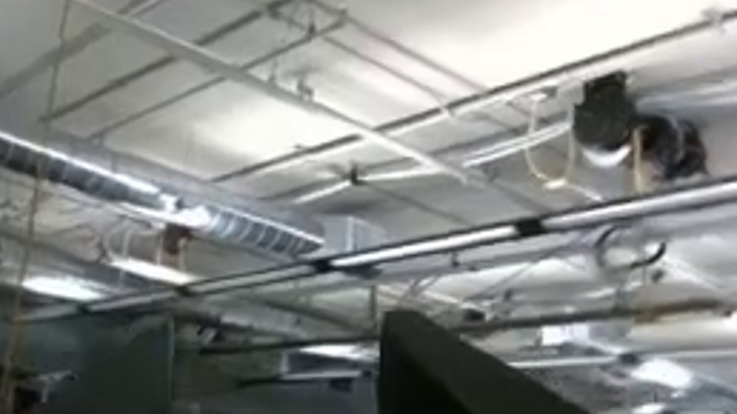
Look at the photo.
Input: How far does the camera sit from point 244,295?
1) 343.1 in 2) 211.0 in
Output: 2)
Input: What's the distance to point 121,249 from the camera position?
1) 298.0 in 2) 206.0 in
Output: 2)
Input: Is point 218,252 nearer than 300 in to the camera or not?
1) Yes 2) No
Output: 1)
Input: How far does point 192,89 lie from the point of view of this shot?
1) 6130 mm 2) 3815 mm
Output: 2)
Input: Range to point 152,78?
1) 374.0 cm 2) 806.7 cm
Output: 1)
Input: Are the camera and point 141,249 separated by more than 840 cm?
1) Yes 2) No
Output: 2)
